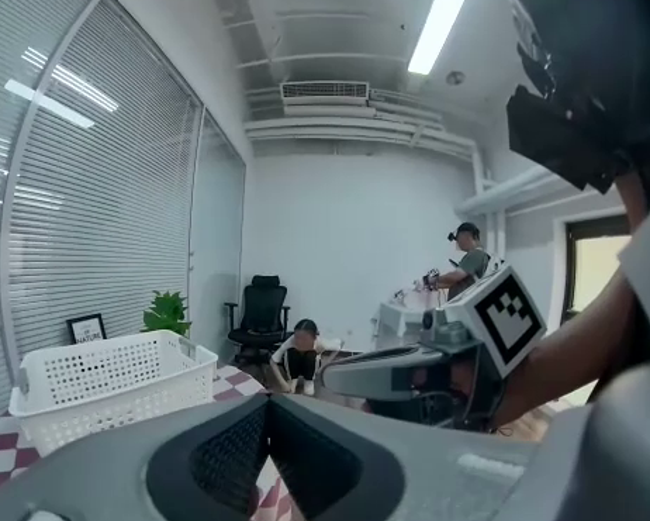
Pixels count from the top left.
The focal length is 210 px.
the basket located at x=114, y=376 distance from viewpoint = 0.30 meters.
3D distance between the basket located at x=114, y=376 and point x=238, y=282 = 2.09 meters.
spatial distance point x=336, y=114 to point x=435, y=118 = 1.22 meters.
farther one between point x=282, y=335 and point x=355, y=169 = Point x=355, y=169.
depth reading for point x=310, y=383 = 1.72 meters.
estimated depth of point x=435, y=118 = 2.38 meters.
